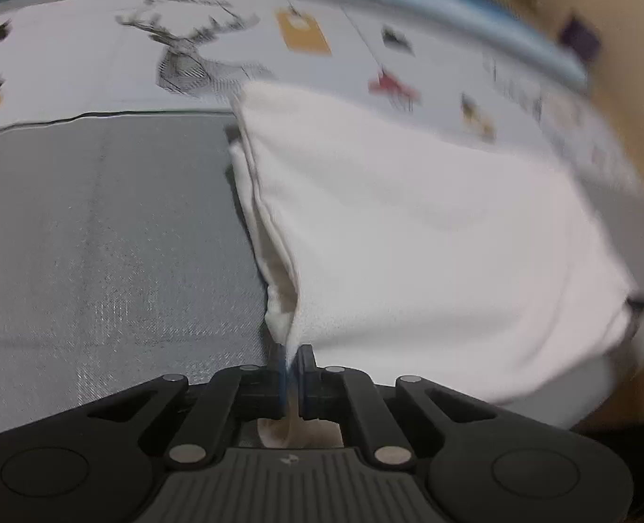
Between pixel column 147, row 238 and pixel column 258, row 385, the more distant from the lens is pixel column 147, row 238.
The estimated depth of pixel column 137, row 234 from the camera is 207 mm.
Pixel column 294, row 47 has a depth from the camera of 363 mm.
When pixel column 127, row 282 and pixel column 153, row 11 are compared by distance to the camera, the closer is pixel column 127, row 282.
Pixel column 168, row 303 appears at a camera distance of 196 mm.
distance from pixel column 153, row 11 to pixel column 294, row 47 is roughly 198 mm
